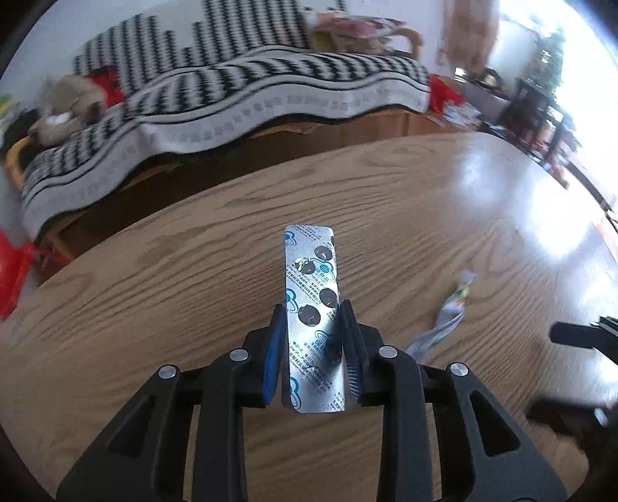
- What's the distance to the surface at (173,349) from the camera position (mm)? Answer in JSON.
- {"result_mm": 128}
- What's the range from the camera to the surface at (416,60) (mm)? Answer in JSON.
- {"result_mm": 684}
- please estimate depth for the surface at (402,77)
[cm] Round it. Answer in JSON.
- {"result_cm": 66}
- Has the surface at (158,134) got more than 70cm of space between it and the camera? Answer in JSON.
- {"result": false}
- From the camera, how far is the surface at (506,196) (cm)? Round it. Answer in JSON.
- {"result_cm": 22}
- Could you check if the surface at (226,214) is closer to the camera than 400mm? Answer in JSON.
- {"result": true}
